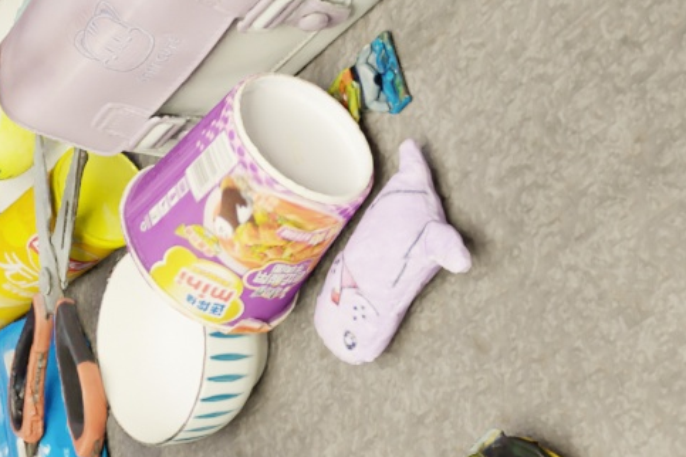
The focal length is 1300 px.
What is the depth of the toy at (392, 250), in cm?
63.9
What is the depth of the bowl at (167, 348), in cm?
75.2
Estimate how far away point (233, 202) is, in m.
0.62
